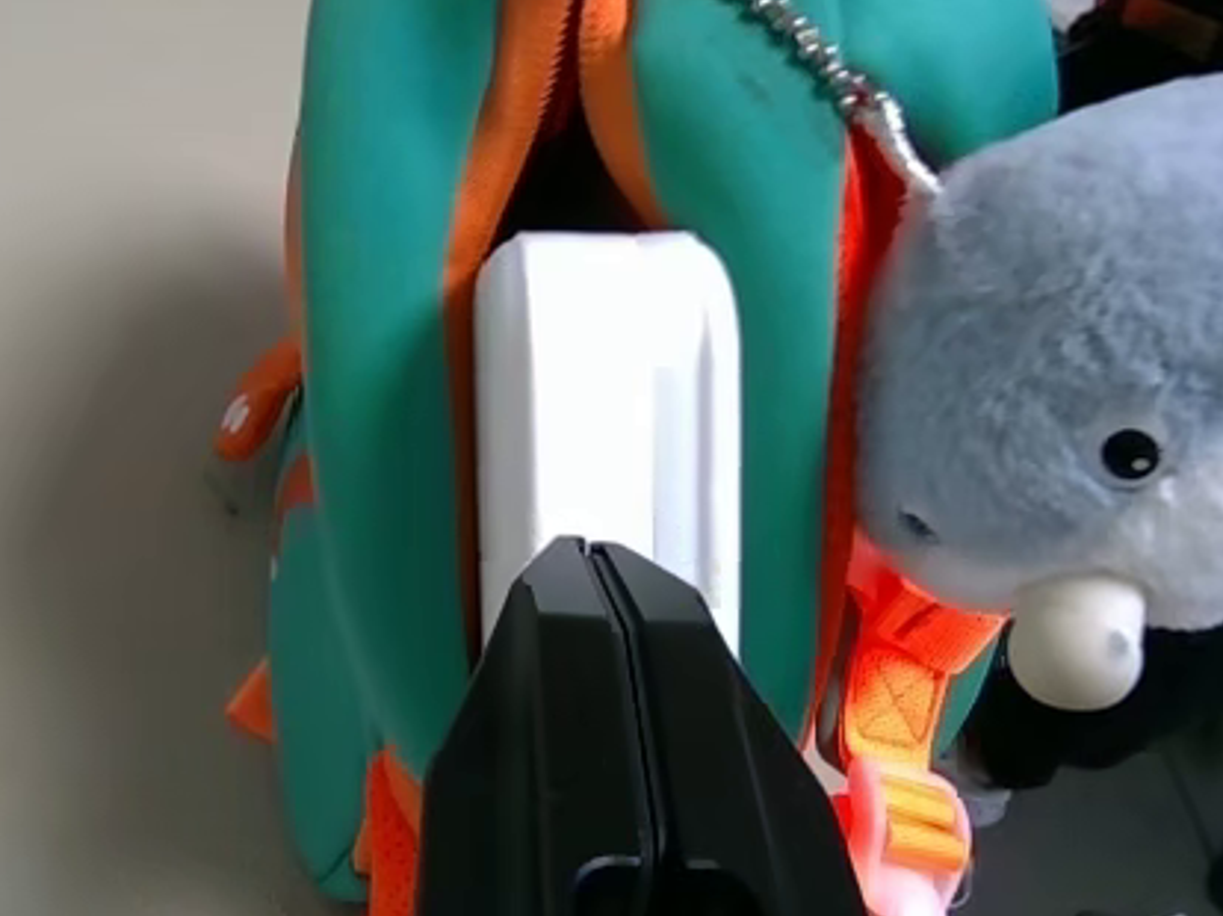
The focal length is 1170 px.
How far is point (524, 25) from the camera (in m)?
0.157
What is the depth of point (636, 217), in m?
0.170
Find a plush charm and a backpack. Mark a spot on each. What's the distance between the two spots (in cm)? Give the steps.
Plush charm: at (1144, 397), depth: about 14.0 cm
Backpack: at (515, 78), depth: about 15.8 cm
Difference in the image plane: about 8.8 cm
Depth difference = 15.8 - 14.0 = 1.8 cm
Distance = sqrt(difference in the image plane^2 + depth difference^2) = sqrt(8.8^2 + 1.8^2) = 9.0 cm
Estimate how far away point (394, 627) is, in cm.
17.0
